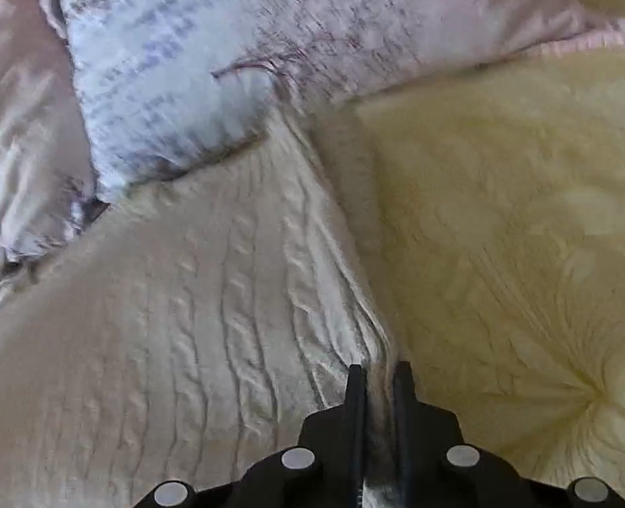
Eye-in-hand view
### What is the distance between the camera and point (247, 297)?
6.0 inches

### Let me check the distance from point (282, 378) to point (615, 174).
6.6 inches

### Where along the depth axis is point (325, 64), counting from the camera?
9.5 inches

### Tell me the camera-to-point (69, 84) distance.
12.5 inches

